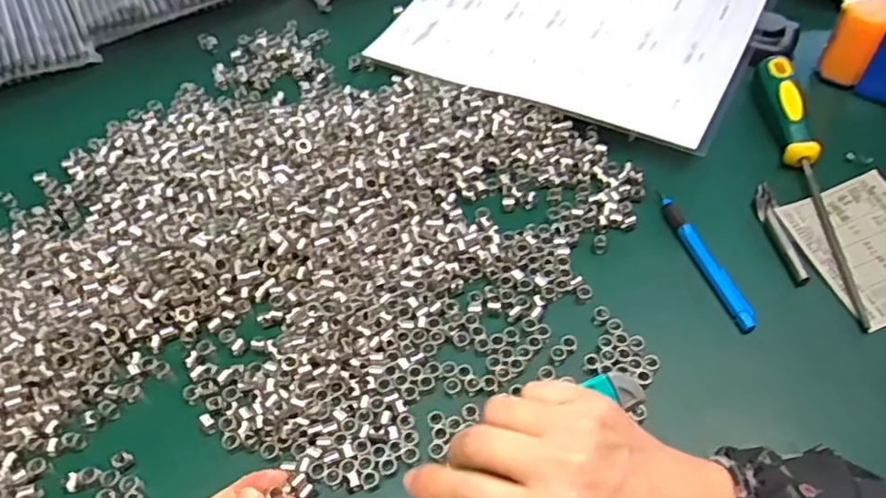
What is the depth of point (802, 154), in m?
0.448
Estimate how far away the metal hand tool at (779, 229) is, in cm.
45.0
